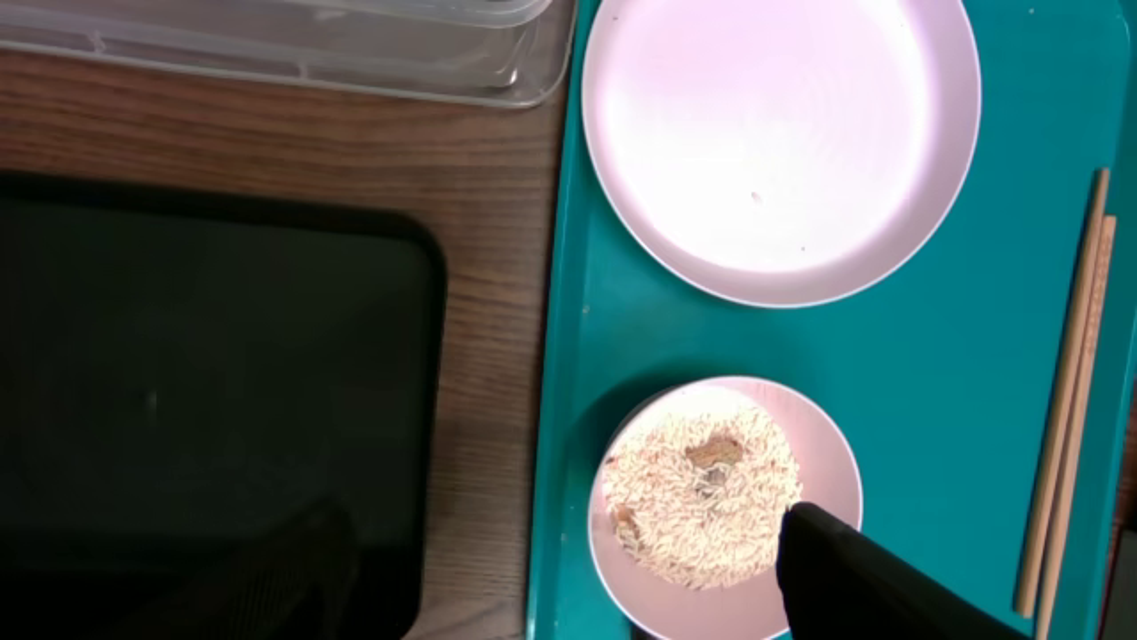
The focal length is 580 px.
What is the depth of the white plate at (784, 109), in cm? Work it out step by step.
Physical size: about 17.8 cm
Edge pixels: (590, 153), (970, 153)
Size in the image = 970 - 590 = 380 px
Depth = focal length * physical size / size in the image = 580 * 17.8 / 380 = 27.2 cm
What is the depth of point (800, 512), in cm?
9.0
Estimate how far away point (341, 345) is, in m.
0.266
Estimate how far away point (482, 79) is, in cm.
26.1
